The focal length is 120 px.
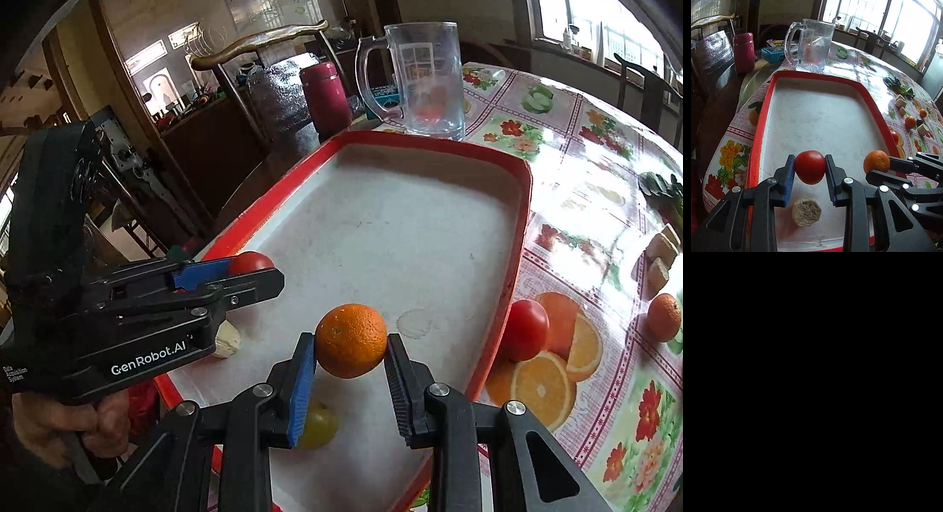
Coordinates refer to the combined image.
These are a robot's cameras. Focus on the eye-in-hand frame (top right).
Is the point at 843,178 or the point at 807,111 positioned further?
the point at 807,111

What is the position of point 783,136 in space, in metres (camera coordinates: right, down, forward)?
(-0.048, 0.015, 0.167)

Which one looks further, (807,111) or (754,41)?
(754,41)

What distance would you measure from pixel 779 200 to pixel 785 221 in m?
0.07

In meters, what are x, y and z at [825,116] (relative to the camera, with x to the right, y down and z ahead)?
(0.014, -0.017, 0.209)

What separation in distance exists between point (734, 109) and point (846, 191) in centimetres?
25.6

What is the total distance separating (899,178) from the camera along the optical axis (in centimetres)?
9.2

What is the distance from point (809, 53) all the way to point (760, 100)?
6.43 inches

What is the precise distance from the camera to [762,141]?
0.14 meters

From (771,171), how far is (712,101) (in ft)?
0.84

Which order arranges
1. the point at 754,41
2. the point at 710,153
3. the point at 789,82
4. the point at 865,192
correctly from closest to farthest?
the point at 865,192
the point at 710,153
the point at 789,82
the point at 754,41

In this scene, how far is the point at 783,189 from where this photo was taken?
7.0cm

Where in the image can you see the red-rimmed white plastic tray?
(769, 108)

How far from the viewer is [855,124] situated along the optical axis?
0.704 feet

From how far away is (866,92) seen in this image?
0.25m

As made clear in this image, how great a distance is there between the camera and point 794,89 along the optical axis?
0.24 metres

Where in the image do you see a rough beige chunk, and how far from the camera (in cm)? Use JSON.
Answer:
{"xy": [806, 212], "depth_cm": 8.3}

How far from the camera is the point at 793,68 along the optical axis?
1.008ft

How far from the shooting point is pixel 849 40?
1.19 m

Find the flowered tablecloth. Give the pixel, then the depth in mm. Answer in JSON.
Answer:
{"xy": [864, 64], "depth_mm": 415}

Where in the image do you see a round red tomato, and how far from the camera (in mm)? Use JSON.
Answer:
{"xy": [810, 167], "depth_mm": 101}
